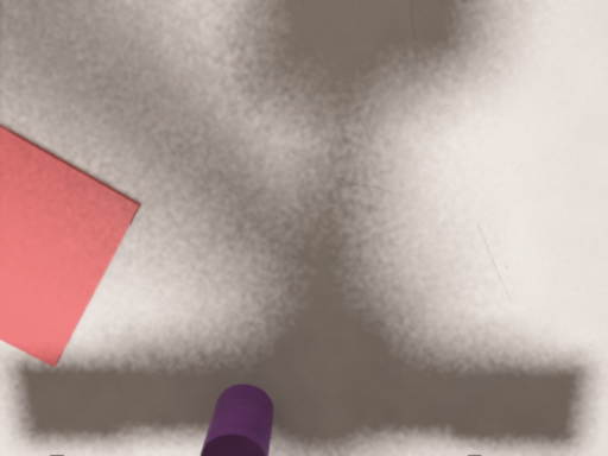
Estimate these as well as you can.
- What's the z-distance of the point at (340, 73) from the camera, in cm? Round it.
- 12 centimeters
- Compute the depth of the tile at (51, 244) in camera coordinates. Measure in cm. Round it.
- 13 centimeters
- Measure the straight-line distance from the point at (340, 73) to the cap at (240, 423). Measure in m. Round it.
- 0.09 meters
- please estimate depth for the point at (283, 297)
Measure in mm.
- 136 millimeters
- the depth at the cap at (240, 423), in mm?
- 126 millimeters
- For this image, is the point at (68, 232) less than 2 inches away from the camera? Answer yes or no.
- No
